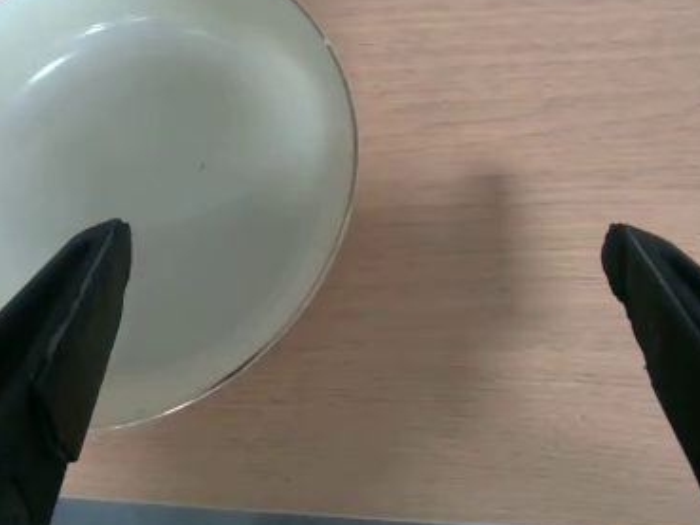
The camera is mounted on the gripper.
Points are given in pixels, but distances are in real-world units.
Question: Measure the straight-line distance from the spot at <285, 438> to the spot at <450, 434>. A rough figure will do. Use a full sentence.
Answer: The real-world distance between the spot at <285, 438> and the spot at <450, 434> is approximately 2 inches.

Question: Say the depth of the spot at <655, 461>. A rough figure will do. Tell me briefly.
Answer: The depth of the spot at <655, 461> is 6 inches.

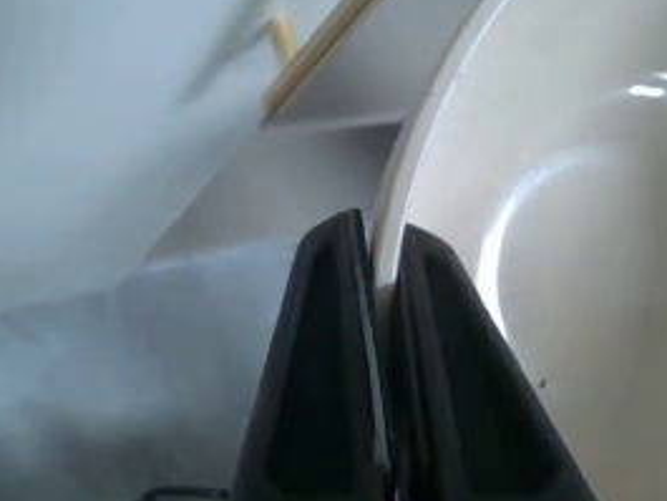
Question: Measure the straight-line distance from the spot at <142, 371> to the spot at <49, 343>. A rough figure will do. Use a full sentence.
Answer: The real-world distance between the spot at <142, 371> and the spot at <49, 343> is approximately 4 inches.

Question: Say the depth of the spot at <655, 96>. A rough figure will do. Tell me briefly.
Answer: The depth of the spot at <655, 96> is 6 inches.

